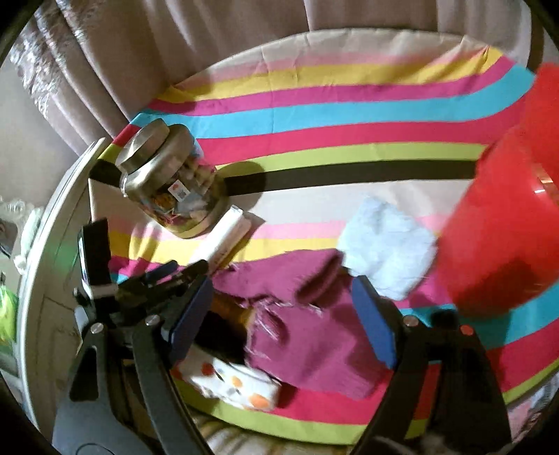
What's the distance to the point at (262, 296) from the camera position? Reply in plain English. Looks like 200 millimetres.
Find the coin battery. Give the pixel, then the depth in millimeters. This photo doesn't show any coin battery.
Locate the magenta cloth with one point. (314, 332)
